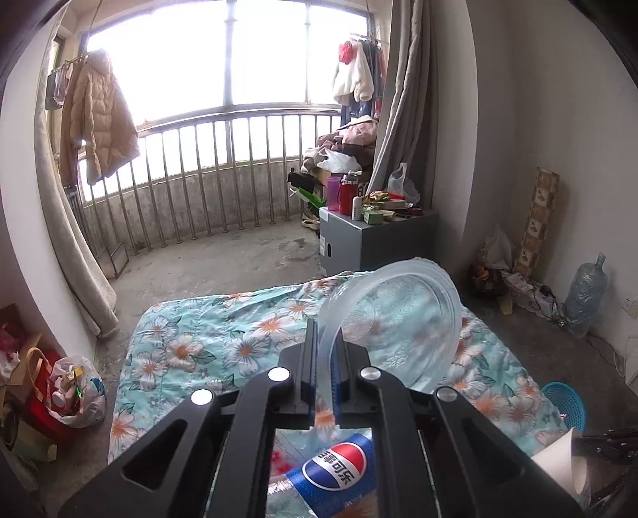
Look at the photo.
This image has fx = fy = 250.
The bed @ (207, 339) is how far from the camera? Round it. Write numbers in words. thirty-four centimetres
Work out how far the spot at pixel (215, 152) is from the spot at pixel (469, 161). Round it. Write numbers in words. one hundred eighty-five centimetres
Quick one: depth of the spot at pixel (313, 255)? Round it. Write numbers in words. one hundred sixty-seven centimetres
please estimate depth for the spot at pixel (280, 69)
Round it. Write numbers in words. one hundred seventy centimetres
